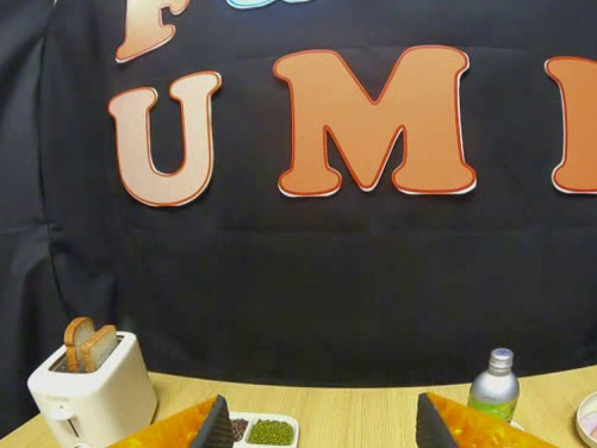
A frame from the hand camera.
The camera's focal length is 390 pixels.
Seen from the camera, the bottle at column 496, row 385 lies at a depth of 358 mm.
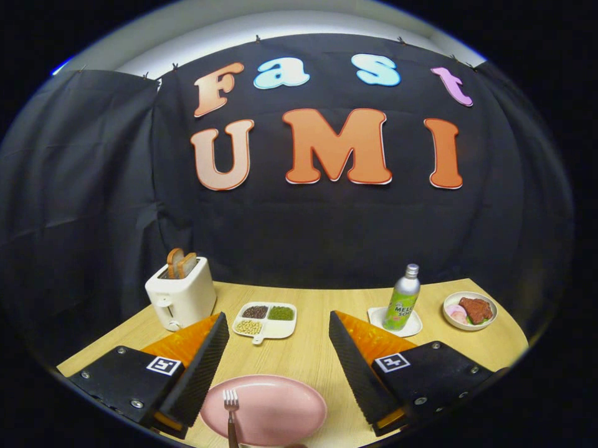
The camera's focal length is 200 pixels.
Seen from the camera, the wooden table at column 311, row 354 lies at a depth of 347 mm.
